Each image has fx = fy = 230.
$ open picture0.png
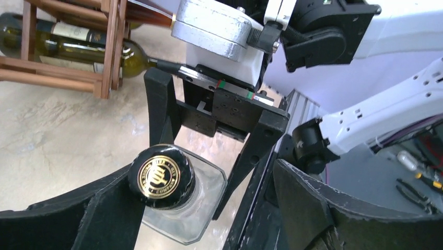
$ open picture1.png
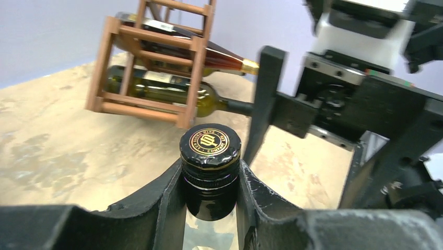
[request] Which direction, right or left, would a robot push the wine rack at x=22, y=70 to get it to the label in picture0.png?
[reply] right
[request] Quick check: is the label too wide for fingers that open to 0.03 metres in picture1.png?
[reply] Nope
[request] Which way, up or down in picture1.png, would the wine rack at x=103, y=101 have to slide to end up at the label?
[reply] down
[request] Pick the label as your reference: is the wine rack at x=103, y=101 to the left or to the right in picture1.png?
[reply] left
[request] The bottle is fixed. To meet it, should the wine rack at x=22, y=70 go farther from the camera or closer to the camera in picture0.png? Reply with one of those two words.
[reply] closer
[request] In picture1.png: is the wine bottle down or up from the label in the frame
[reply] up
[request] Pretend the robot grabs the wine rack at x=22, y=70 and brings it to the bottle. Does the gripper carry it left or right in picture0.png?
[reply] right
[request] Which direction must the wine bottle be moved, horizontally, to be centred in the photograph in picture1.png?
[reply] right
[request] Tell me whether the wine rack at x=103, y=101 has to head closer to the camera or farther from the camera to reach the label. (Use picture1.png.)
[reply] closer
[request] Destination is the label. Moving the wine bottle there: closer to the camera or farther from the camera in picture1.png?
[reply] closer
